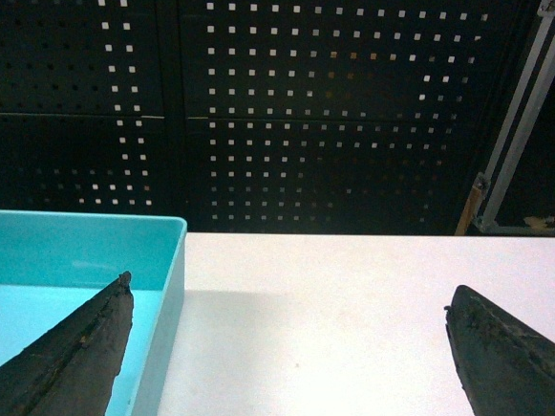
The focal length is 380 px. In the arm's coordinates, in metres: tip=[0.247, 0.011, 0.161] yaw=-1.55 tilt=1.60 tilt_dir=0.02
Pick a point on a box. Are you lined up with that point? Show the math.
Box: at (2, 307)
Where the gripper would land, going straight down: below the picture
Gap right in the picture: about -0.286 m
Gap up in the picture: about 0.229 m
Picture right, in the arm's axes = (cos(yaw), sin(yaw)) = (cos(-1.55), sin(-1.55)) = (0.021, -1.000)
Picture up, in the arm's axes = (-sin(yaw), cos(yaw)) = (1.000, 0.021)
Move = gap right * picture right + gap up * picture up = -0.286 * (0.021, -1.000) + 0.229 * (1.000, 0.021) = (0.223, 0.291) m
Goal = tip + move = (0.247, 0.011) + (0.223, 0.291) = (0.470, 0.302) m
Distance to move = sqrt(0.223^2 + 0.291^2) = 0.367 m
Lined up (within 0.02 m)? 0.367 >= 0.02, so no
